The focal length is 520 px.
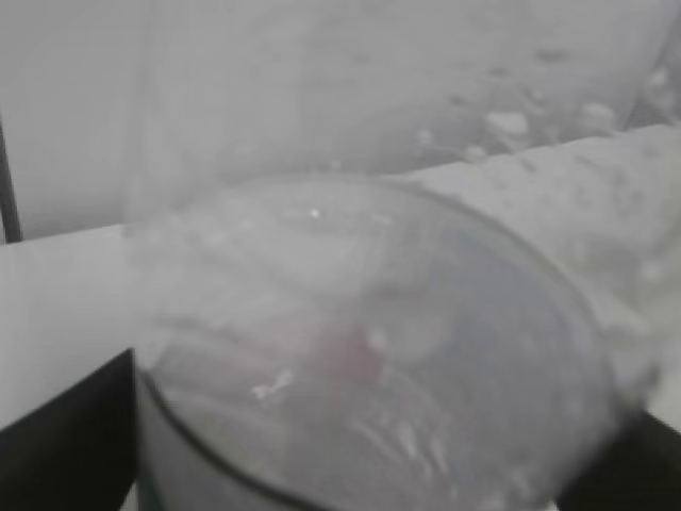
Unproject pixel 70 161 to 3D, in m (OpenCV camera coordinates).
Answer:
(-0.138, -0.039, 0.271)

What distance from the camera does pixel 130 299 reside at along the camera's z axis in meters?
0.24

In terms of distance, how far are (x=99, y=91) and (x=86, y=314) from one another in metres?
0.11

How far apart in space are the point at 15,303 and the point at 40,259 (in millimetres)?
34

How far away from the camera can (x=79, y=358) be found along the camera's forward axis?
20.8 centimetres

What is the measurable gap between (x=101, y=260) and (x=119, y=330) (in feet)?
0.17

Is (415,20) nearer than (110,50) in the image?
No

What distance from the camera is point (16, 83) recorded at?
235 millimetres

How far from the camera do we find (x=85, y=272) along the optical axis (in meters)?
0.25

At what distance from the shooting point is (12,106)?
239mm

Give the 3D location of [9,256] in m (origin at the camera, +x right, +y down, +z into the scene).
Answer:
(-0.159, 0.009, 0.253)

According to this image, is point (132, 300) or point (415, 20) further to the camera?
point (415, 20)

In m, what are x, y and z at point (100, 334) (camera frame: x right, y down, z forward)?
(-0.100, 0.040, 0.220)

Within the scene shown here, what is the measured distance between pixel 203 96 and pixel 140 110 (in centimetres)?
3.5

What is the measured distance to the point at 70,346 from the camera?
21.2cm

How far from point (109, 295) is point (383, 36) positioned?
0.24m

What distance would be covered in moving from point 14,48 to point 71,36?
2.5 cm

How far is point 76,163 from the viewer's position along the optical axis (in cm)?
27.3

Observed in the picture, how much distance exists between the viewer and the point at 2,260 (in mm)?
249

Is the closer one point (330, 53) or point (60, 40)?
point (60, 40)

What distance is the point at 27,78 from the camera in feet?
0.78
